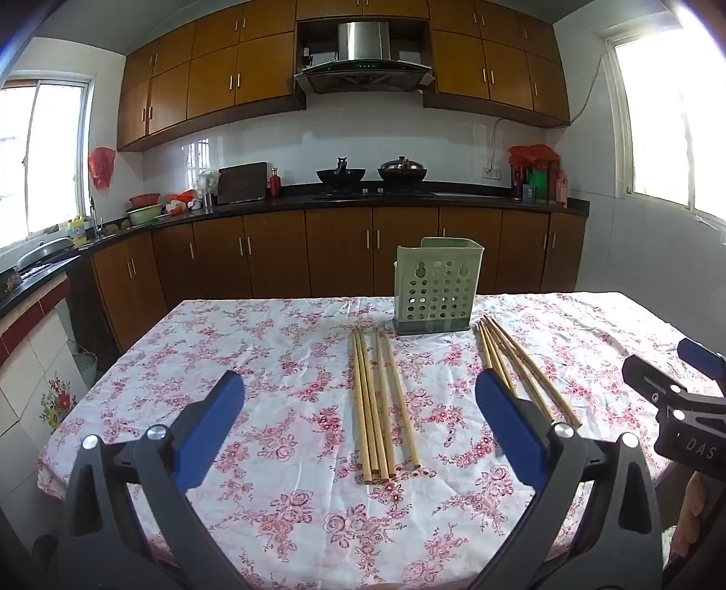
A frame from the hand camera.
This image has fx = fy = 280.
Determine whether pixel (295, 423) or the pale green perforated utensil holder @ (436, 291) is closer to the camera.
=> Pixel (295, 423).
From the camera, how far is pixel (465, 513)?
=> Around 16.6 centimetres.
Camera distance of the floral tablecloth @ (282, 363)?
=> Around 37.0 centimetres.
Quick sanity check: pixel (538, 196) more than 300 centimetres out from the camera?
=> No.
